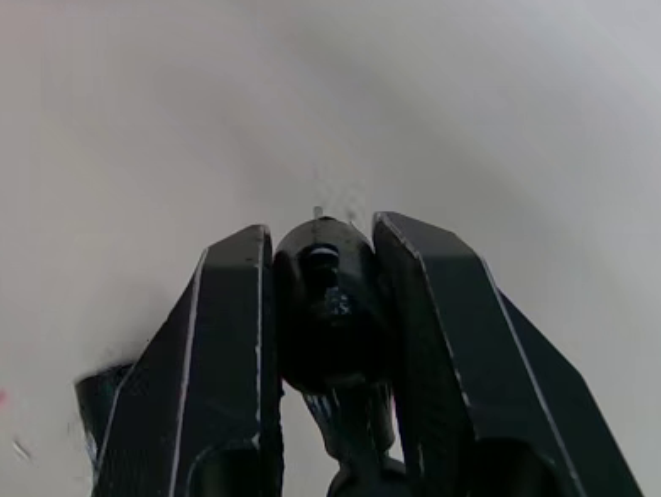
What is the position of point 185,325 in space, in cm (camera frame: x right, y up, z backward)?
(-1.6, -0.8, -7.1)

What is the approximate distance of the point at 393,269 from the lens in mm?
91

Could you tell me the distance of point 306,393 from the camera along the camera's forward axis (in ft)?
0.295

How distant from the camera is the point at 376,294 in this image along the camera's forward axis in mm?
88

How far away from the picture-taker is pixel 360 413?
0.090 meters

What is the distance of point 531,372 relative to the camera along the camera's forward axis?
68 mm

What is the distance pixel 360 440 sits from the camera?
0.299ft

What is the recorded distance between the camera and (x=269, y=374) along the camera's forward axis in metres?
0.067

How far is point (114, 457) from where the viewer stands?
0.198ft

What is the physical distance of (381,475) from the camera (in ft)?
0.306
